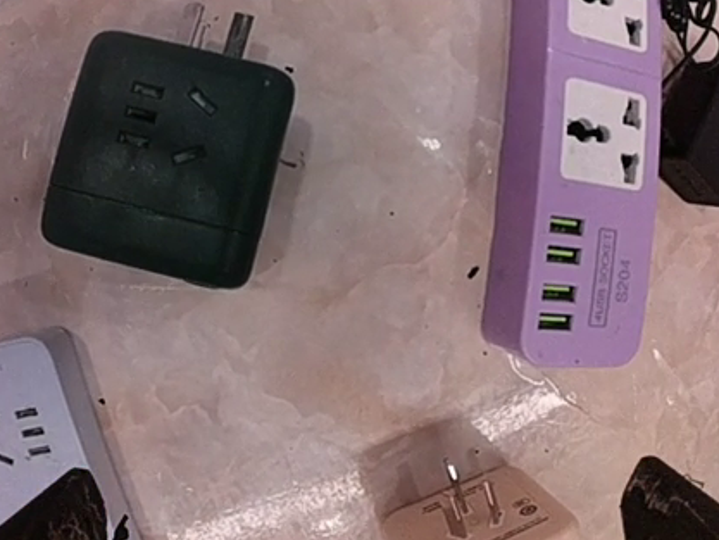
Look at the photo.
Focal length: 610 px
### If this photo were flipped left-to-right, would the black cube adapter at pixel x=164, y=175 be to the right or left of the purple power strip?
right

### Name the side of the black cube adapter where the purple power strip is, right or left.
right

